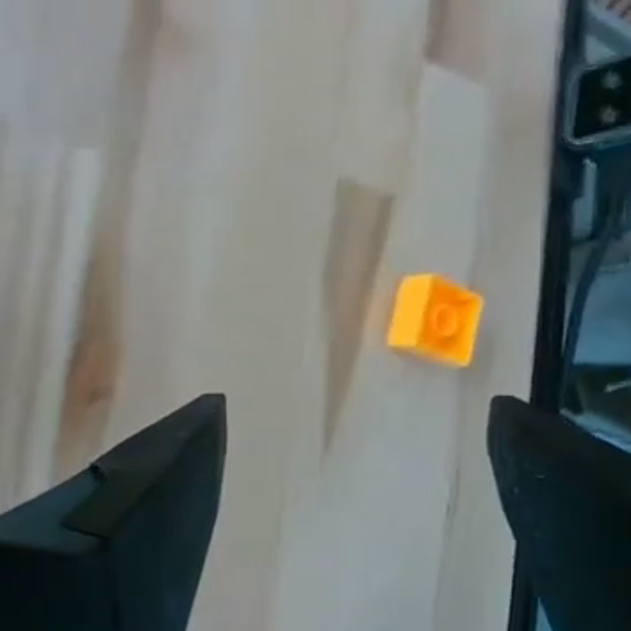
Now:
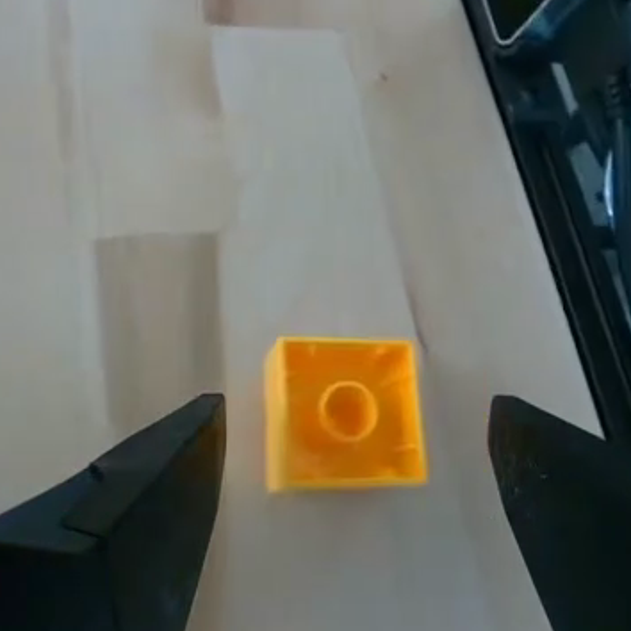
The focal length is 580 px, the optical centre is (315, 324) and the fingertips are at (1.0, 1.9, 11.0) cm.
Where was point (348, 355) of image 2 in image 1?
[453, 293]
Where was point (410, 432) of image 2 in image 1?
[467, 339]
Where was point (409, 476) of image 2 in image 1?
[461, 360]
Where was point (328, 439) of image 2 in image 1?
[432, 329]
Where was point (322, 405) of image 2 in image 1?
[434, 312]
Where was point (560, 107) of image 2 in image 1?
[580, 186]
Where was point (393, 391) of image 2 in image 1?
[464, 316]
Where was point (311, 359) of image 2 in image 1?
[438, 288]
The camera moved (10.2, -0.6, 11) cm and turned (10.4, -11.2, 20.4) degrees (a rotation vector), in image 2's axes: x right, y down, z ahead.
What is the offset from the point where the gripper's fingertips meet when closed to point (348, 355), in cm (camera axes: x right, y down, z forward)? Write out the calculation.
Match in image 1: (453, 293)
Lens distortion: small
Without the rotation = (453, 293) rotated by (-10.4, 11.2, -20.4) degrees = (576, 328)
Disparity in x = 576 - 348 = 228 px
Pixels from centre = 576 - 315 = 261 px
Depth = (focal length * move right - pixels from centre * move ahead) / disparity = (580 * 10.2 - 261 * 11) / 228 = (5916 - 2871) / 228 = 3045 / 228 = 13.4 cm
Right of the camera = (x - centre x) * depth / focal length = (348 - 315) * 13.4 / 580 = 0.8 cm
Down from the camera = (y - centre y) * depth / focal length = (355 - 324) * 13.4 / 580 = 0.7 cm
Offset = (right, down, depth) - fingertips = (0.8, 0.7, 13.4) - (1.0, 1.9, 11.0) = (-0.2, -1.2, 2.4) cm
Would closing now pinch that exact spot? no
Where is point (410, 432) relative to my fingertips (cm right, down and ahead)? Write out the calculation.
Match in image 1: (467, 339)
Lens distortion: small
Without the rotation = (467, 339) rotated by (-10.4, 11.2, -20.4) degrees = (612, 368)
Disparity in x = 612 - 410 = 202 px
Pixels from centre = 612 - 315 = 297 px
Depth = (focal length * move right - pixels from centre * move ahead) / disparity = (580 * 10.2 - 297 * 11) / 202 = (5916 - 3267) / 202 = 2649 / 202 = 13.1 cm
Right of the camera = (x - centre x) * depth / focal length = (410 - 315) * 13.1 / 580 = 2.1 cm
Down from the camera = (y - centre y) * depth / focal length = (432 - 324) * 13.1 / 580 = 2.4 cm
Offset = (right, down, depth) - fingertips = (2.1, 2.4, 13.1) - (1.0, 1.9, 11.0) = (1.1, 0.5, 2.1) cm
Would closing now pinch that exact spot? no
